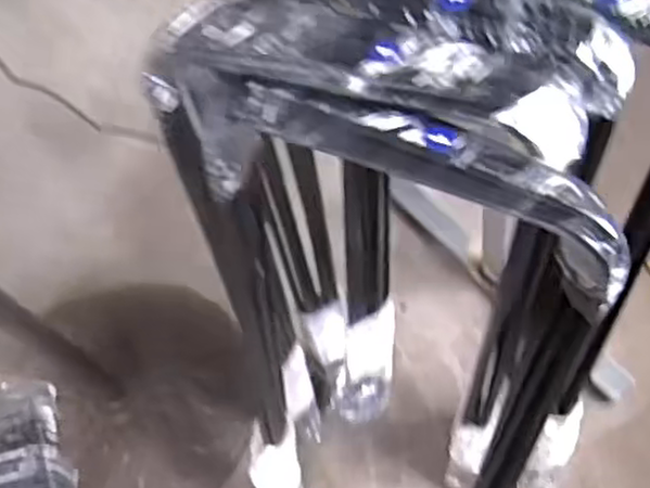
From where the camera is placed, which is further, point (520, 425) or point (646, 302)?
point (646, 302)

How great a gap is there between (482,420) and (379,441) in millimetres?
325

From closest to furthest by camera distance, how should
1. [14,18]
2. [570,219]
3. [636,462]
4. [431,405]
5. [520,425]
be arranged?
[570,219], [520,425], [636,462], [431,405], [14,18]

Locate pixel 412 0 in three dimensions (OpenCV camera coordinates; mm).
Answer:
(68, -188, 600)

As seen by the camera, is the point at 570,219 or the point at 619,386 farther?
the point at 619,386

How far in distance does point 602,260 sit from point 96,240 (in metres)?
1.318

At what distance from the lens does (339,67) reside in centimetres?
57.8

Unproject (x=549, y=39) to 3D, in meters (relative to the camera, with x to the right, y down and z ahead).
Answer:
(0.167, -0.152, 0.568)

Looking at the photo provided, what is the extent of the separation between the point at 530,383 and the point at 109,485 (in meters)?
0.827

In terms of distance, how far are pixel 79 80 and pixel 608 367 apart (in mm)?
1224

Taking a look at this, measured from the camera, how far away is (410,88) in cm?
57.4

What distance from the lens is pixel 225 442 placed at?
4.387 feet

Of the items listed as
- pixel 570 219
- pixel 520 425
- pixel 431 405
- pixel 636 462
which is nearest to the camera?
pixel 570 219

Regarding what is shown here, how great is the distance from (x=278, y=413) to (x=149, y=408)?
0.348 m

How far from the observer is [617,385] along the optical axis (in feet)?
4.151

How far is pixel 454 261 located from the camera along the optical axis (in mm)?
1401

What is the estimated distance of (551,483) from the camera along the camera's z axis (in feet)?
4.033

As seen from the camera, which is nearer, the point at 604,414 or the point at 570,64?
the point at 570,64

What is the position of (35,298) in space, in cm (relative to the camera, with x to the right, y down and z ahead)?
(-55.9, 10.4, 165.2)

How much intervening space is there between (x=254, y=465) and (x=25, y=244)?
0.786m

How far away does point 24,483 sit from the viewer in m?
0.551

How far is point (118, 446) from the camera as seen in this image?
4.459 ft

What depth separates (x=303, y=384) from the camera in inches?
48.42
